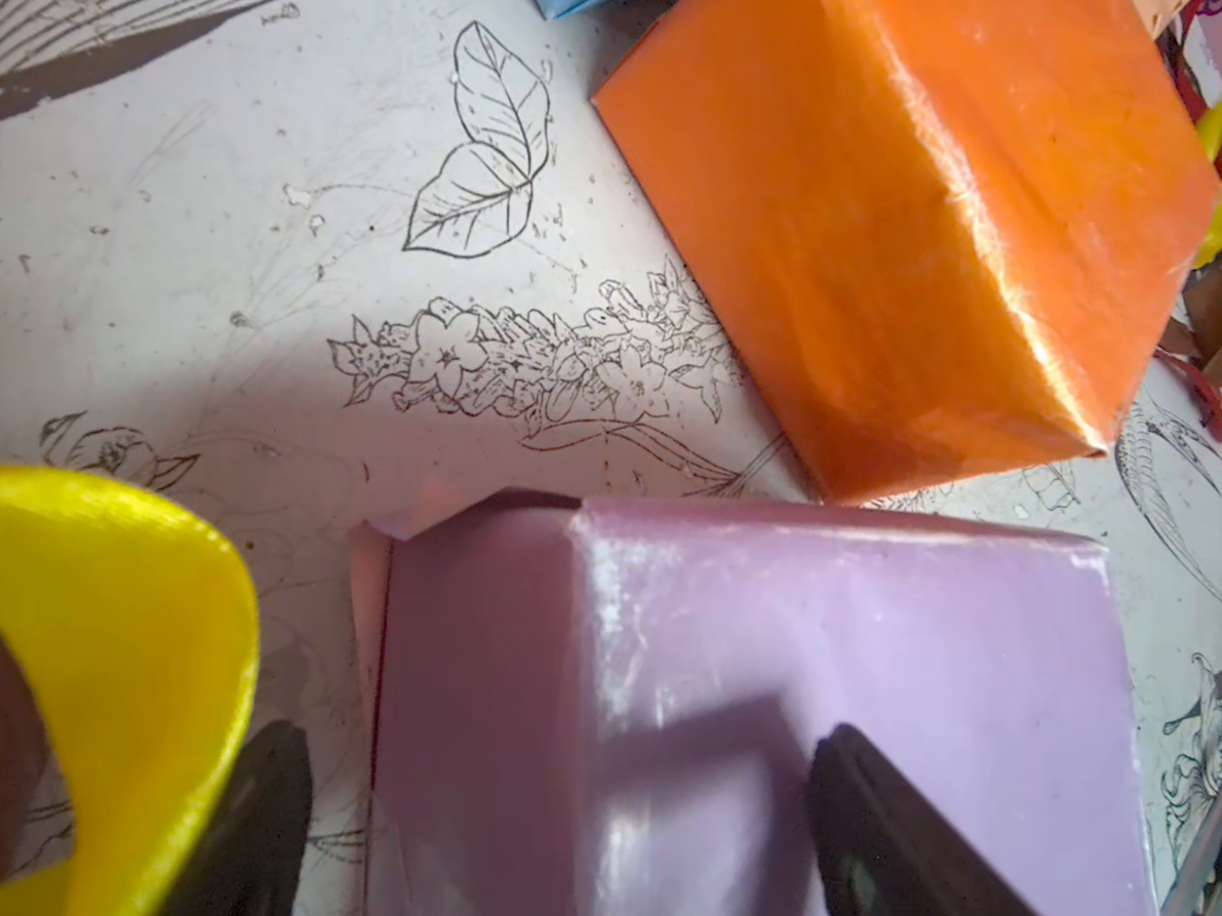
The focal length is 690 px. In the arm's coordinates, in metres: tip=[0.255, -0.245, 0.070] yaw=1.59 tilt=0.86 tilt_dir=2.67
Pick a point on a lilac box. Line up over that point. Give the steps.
Lilac box: pixel (633, 651)
Going straight down, the gripper lands at: (562, 763)
Offset right in the image ~ 0.001 m
Offset up in the image ~ 0.015 m
Image right, in the arm's axes = (cos(yaw), sin(yaw)) = (cos(1.59), sin(1.59)) = (-0.019, 1.000)
Image up, in the arm's axes = (-sin(yaw), cos(yaw)) = (-1.000, -0.019)
Move = offset right * image right + offset up * image up = 0.001 * (-0.019, 1.000) + 0.015 * (-1.000, -0.019) = (-0.015, 0.001) m
Target = tip + move = (0.255, -0.245) + (-0.015, 0.001) = (0.240, -0.244) m
Distance to move = sqrt((-0.015)**2 + 0.001**2) = 0.015 m
Lined up before moving (within 0.02 m)? 0.015 < 0.02, so yes
